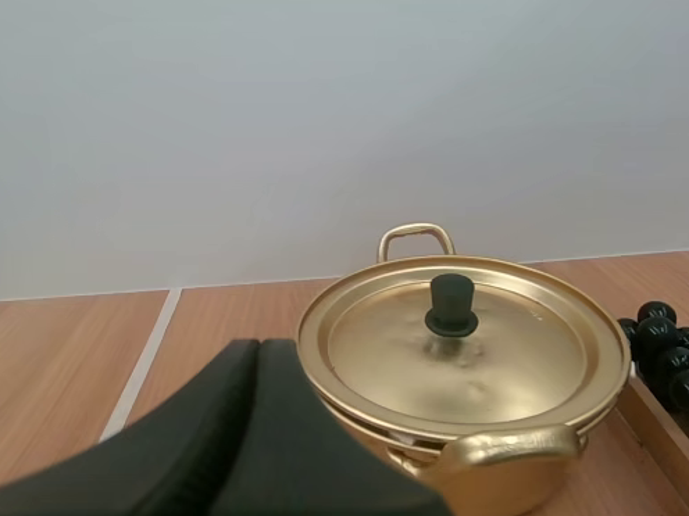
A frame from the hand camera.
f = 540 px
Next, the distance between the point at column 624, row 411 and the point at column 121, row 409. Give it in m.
approx. 0.316 meters
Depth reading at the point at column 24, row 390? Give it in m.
approx. 0.383 meters
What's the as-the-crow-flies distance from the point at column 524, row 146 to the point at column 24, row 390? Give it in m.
approx. 0.437 meters
